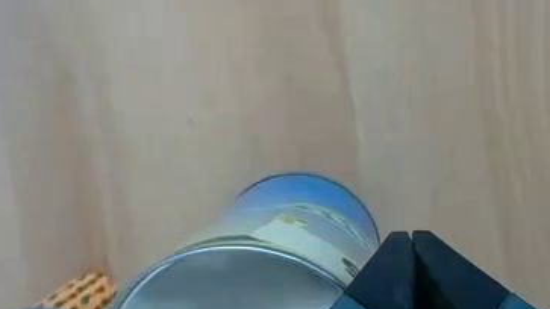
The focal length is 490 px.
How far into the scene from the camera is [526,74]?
0.587 feet

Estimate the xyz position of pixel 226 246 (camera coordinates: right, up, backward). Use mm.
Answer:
(-11, -21, -115)

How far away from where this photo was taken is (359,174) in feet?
0.639

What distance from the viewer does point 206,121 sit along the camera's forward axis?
0.665ft

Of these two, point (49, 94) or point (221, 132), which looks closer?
point (221, 132)

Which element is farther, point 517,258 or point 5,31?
point 5,31

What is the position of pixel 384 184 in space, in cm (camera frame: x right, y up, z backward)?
(4.4, -1.2, -19.3)

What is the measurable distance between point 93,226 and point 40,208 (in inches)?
1.58

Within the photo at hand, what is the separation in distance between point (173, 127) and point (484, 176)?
4.95 inches

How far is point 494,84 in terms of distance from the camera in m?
0.181

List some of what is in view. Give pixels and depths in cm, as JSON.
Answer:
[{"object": "bluish-labelled can", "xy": [268, 268], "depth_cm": 11.3}]

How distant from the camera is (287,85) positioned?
19.6cm

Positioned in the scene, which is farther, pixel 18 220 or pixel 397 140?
pixel 18 220

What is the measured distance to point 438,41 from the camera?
184 mm

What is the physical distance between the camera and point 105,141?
8.29 inches

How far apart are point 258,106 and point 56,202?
24.4 centimetres

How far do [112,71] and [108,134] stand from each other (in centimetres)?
2.5

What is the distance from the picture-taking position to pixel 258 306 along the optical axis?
113 mm
